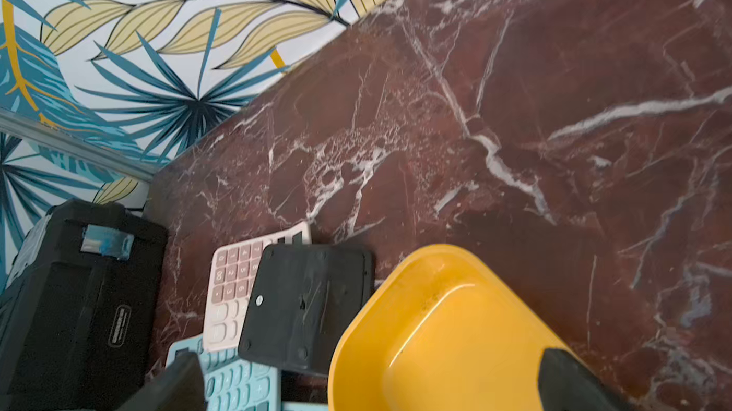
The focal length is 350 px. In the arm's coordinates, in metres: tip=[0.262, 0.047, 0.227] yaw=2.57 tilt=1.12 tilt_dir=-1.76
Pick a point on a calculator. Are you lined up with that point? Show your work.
Calculator: pixel (237, 257)
Where the gripper would land if lowered vertically: (561, 382)
Error right in the picture ≈ -0.343 m
Error up in the picture ≈ 0.129 m
Picture right, in the arm's axes = (cos(yaw), sin(yaw)) = (cos(2.57), sin(2.57)) = (-0.841, 0.541)
Picture up, in the arm's axes = (-sin(yaw), cos(yaw)) = (-0.541, -0.841)
Move = error right × picture right + error up × picture up = -0.343 × (-0.841, 0.541) + 0.129 × (-0.541, -0.841) = (0.219, -0.294) m
Goal = tip + move = (0.262, 0.047) + (0.219, -0.294) = (0.481, -0.247) m
Distance to move = √(0.219² + (-0.294)²) = 0.367 m
Lined up (within 0.02 m)? 0.367 ≥ 0.02, so no
